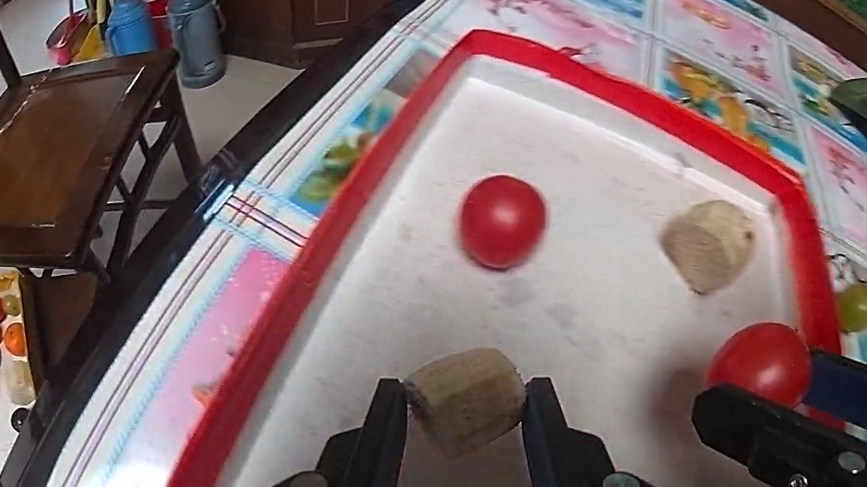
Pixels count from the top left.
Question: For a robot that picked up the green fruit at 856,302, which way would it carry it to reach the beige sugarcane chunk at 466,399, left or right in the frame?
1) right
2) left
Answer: 2

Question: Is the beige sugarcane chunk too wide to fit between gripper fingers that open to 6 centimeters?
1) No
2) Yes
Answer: 1

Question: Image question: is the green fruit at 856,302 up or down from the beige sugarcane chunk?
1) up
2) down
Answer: 1

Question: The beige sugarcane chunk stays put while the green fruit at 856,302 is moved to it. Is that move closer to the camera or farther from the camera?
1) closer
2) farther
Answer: 1

